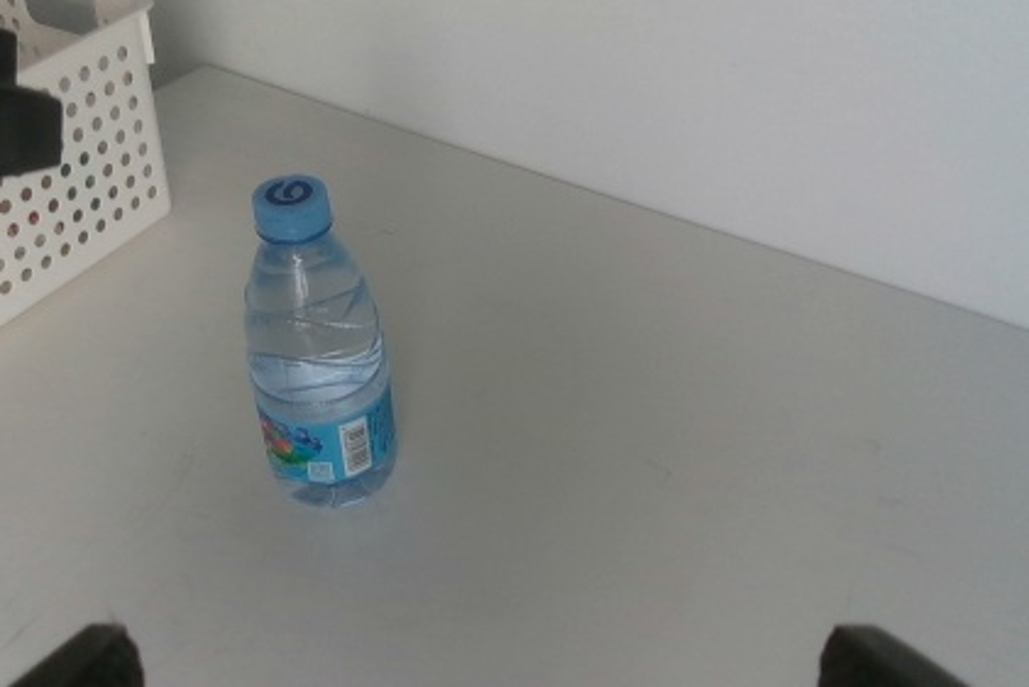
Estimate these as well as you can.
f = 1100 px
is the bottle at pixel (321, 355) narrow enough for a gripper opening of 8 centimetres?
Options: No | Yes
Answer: Yes
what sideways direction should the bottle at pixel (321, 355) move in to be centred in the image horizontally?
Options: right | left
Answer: right
